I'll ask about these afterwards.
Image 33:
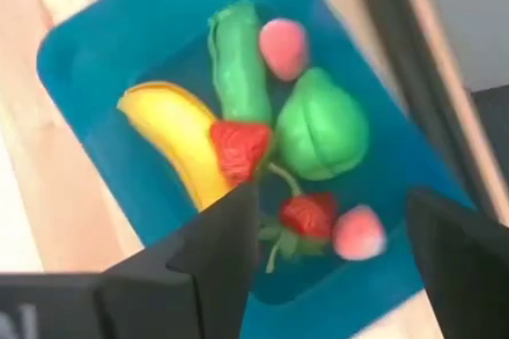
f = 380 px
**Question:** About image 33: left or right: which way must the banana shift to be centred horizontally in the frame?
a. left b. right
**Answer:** b

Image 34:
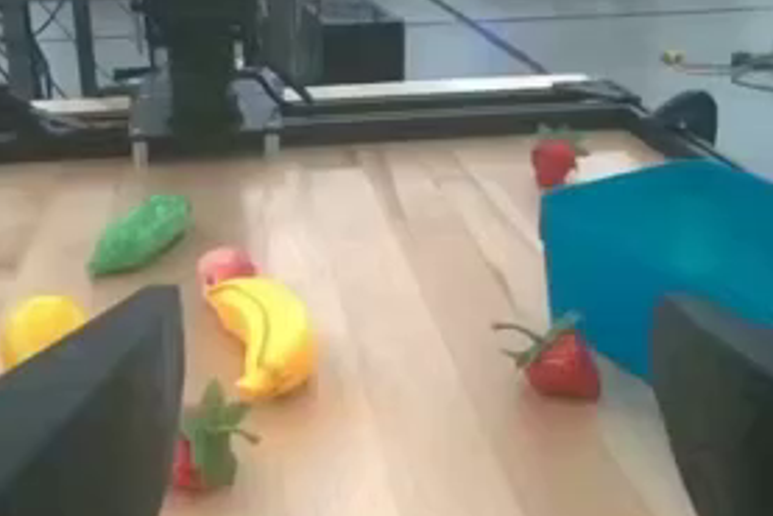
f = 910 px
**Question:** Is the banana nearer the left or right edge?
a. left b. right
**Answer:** a

